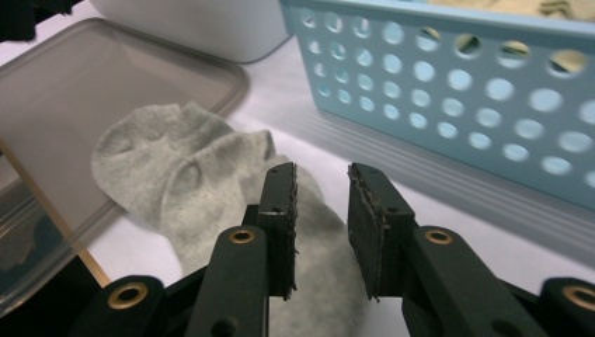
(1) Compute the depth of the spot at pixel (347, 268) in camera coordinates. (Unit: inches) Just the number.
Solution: 4.4
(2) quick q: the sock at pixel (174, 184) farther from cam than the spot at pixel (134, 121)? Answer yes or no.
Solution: no
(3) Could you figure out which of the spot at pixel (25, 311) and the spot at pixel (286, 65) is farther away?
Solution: spot at pixel (286, 65)
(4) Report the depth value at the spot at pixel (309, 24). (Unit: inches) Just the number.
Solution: 6.0
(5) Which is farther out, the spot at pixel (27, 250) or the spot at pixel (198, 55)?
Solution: spot at pixel (198, 55)
